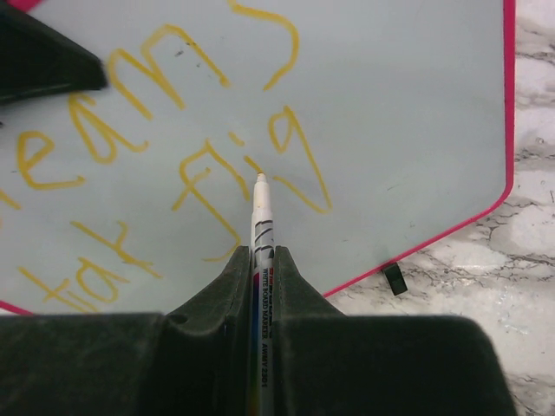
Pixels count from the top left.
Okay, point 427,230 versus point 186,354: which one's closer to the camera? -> point 186,354
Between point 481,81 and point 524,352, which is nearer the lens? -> point 481,81
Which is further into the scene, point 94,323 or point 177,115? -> point 177,115
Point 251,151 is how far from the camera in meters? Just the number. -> 0.188
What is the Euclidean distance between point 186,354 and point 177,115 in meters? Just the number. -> 0.147
